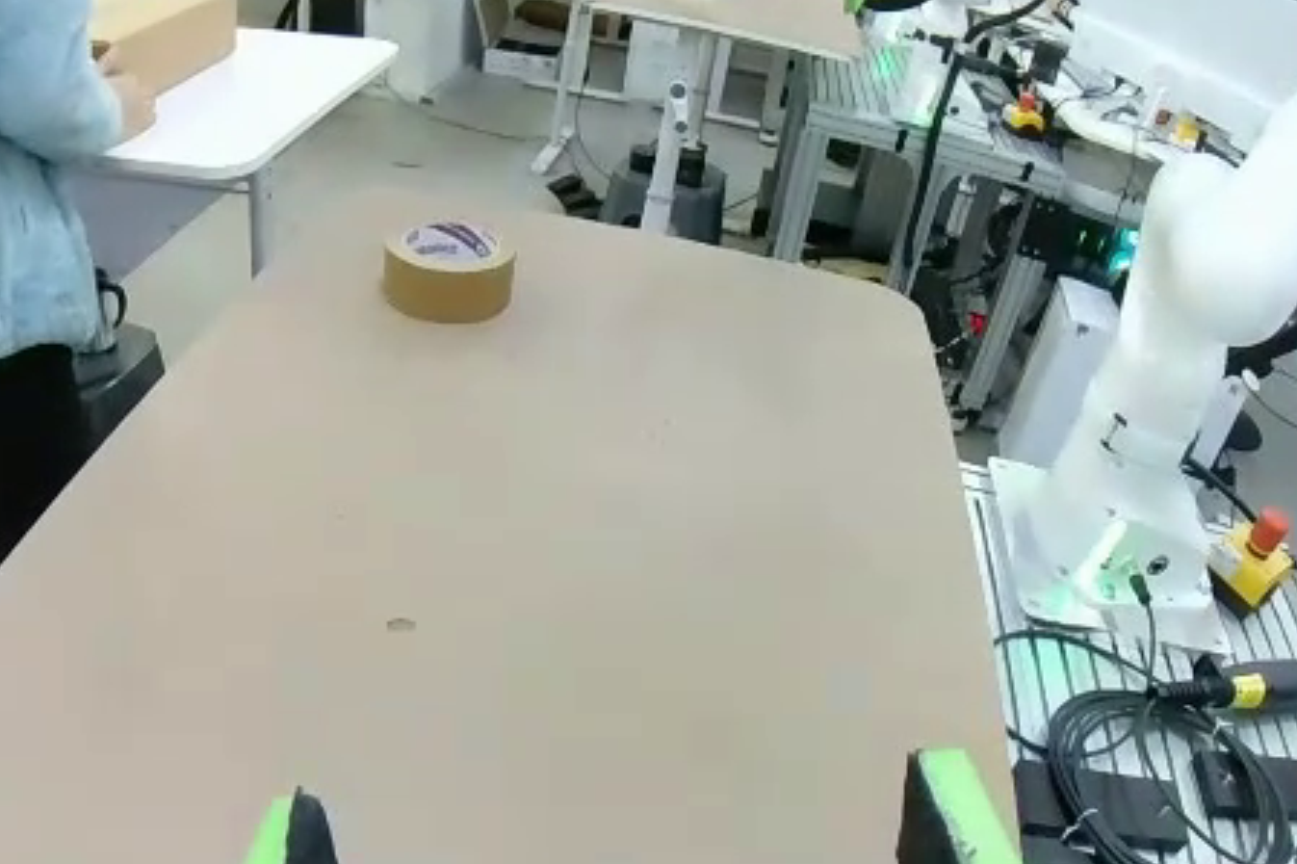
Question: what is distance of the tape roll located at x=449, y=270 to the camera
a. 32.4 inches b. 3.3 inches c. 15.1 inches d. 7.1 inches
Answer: a

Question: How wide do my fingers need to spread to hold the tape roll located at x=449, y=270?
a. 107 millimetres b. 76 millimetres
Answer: a

